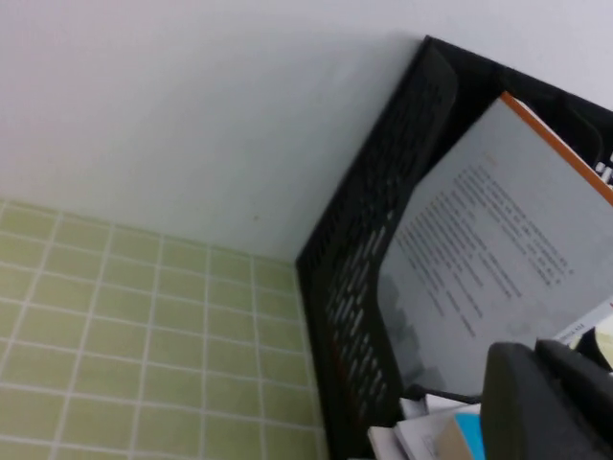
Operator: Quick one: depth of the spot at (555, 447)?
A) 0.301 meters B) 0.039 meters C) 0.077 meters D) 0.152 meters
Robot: C) 0.077 meters
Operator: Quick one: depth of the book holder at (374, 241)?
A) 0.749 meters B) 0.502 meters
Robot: B) 0.502 meters
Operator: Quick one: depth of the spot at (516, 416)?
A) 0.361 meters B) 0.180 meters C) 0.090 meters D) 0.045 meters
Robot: C) 0.090 meters
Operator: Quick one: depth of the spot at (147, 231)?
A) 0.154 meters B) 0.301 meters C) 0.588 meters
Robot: C) 0.588 meters
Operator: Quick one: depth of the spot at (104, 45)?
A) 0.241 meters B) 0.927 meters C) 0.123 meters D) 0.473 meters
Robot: D) 0.473 meters
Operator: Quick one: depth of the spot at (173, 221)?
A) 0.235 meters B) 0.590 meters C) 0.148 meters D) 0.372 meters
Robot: B) 0.590 meters
